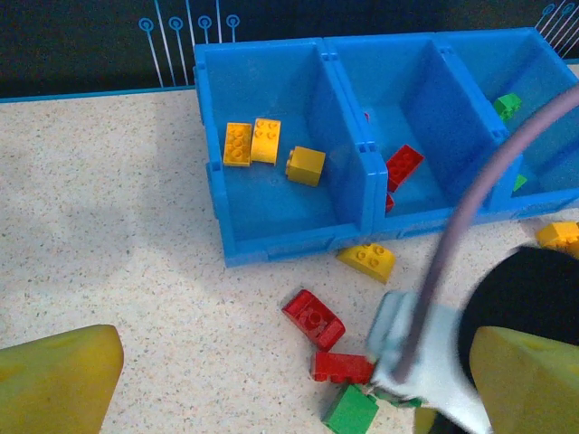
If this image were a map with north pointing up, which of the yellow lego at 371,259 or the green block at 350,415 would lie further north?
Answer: The yellow lego
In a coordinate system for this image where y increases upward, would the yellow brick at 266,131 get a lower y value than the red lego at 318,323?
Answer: No
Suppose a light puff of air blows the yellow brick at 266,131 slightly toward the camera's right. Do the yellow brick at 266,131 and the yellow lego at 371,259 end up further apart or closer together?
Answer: Closer together
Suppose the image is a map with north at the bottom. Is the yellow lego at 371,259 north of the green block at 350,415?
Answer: No
